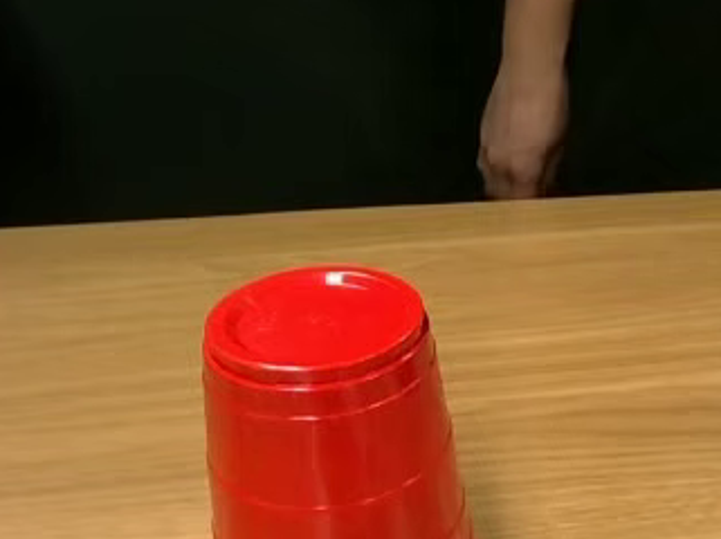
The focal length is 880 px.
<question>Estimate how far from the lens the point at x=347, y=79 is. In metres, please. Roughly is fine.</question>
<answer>0.66 metres</answer>
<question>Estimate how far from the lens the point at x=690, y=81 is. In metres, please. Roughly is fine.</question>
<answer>0.62 metres</answer>
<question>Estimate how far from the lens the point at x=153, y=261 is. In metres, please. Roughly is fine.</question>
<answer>0.57 metres</answer>
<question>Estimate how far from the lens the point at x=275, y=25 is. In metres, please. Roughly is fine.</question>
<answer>0.65 metres</answer>
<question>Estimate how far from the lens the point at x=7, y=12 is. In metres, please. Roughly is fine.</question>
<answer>0.66 metres</answer>
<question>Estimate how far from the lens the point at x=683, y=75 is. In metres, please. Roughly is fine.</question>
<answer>0.62 metres</answer>
